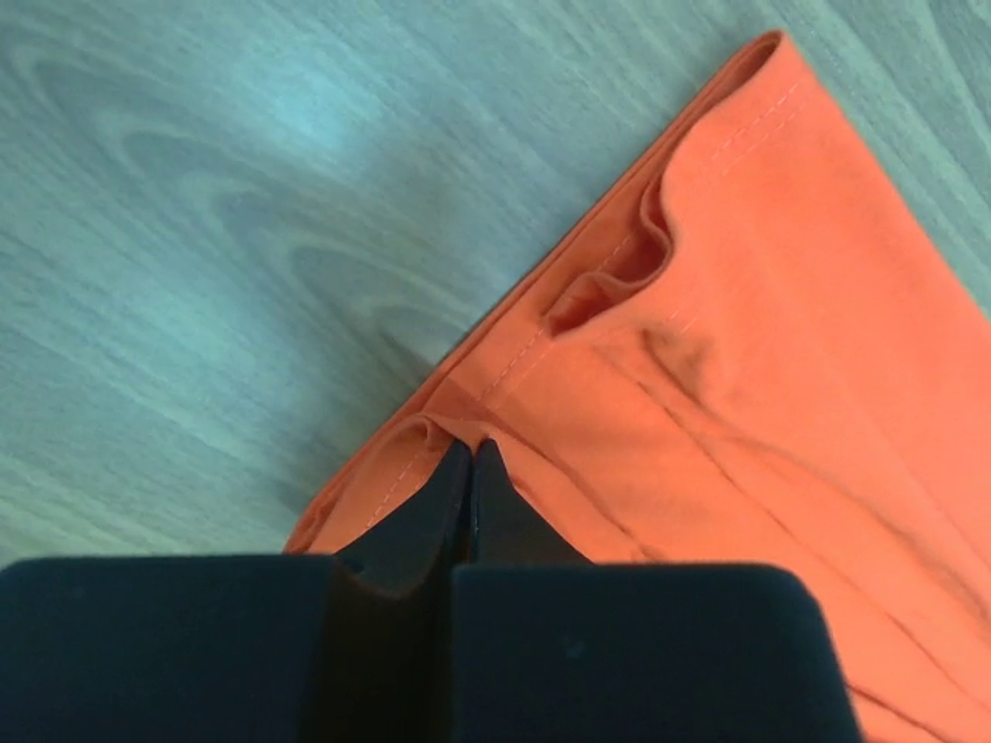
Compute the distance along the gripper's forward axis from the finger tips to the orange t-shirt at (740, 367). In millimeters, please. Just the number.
28

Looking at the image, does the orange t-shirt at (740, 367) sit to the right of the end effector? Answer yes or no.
Yes

